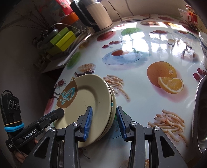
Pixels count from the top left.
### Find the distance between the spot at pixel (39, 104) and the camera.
798 millimetres.

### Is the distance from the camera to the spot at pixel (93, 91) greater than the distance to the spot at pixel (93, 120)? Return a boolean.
True

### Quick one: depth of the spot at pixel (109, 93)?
115 millimetres.

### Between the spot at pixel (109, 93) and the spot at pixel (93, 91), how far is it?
37 millimetres.

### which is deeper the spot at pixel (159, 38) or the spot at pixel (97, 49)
The spot at pixel (97, 49).

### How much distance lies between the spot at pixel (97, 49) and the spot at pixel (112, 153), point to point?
300 millimetres.

